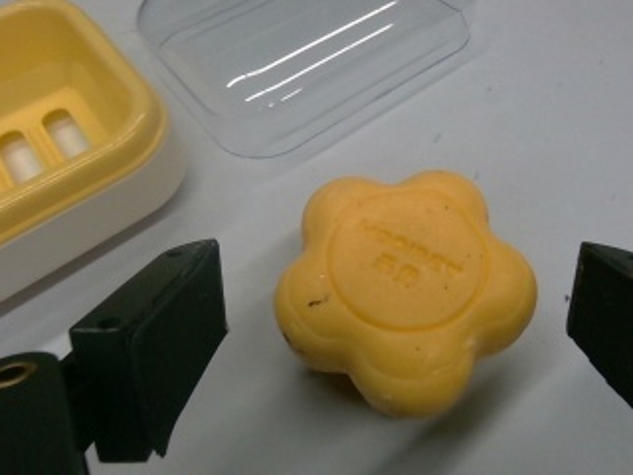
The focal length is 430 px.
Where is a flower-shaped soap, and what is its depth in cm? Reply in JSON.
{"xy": [408, 289], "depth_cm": 9.7}
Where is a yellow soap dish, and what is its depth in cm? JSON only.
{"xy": [28, 149], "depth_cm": 15.7}
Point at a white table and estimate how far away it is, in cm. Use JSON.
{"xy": [628, 127], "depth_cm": 16.6}
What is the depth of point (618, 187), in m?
0.152
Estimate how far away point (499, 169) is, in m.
0.157
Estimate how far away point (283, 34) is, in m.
0.197
